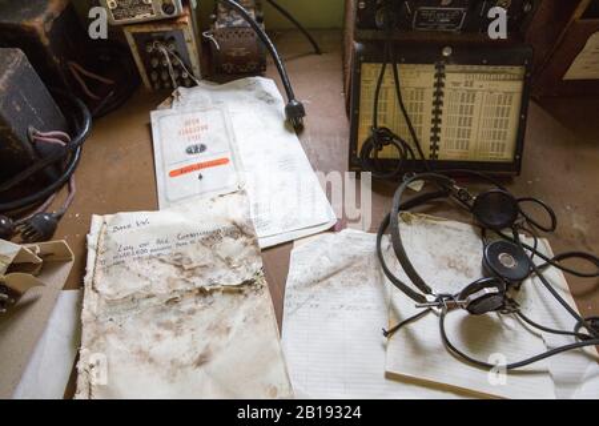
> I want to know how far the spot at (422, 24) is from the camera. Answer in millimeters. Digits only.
808
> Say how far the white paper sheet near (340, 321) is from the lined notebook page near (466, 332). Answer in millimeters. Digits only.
145
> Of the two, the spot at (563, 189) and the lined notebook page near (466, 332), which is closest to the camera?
lined notebook page near (466, 332)
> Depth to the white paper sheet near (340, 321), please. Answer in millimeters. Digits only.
716
